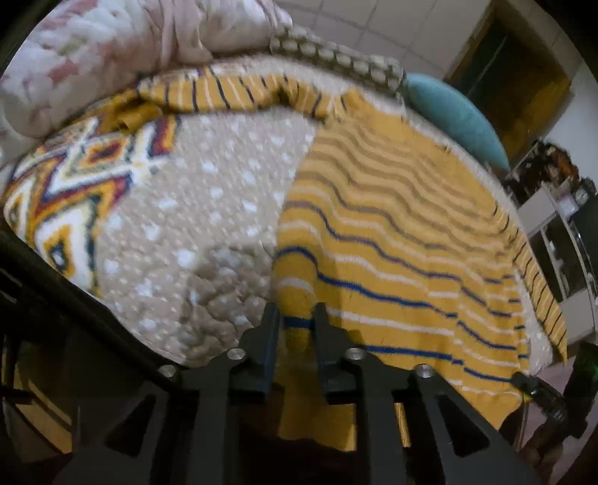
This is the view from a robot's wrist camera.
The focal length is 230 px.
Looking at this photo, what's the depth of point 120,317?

0.119 m.

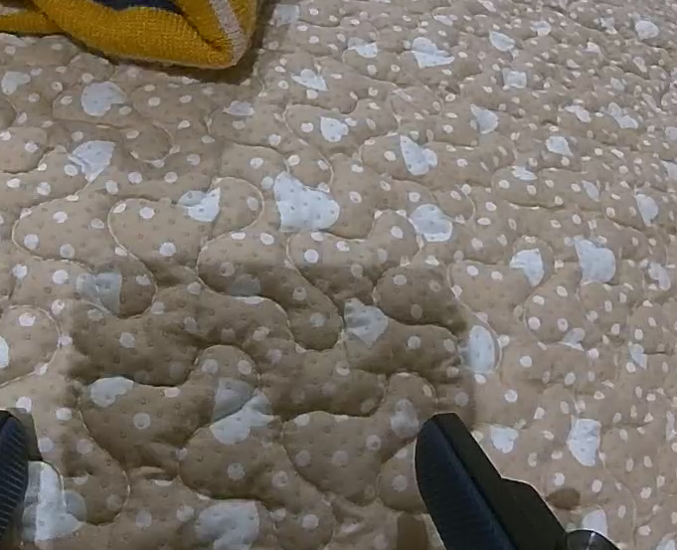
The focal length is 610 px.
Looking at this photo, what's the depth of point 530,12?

0.278 m.

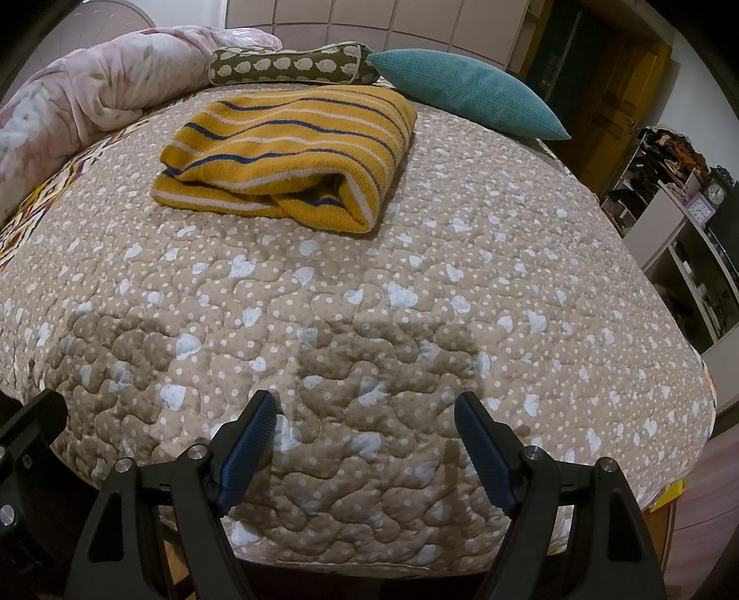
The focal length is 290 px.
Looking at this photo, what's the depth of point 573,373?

0.156 m.

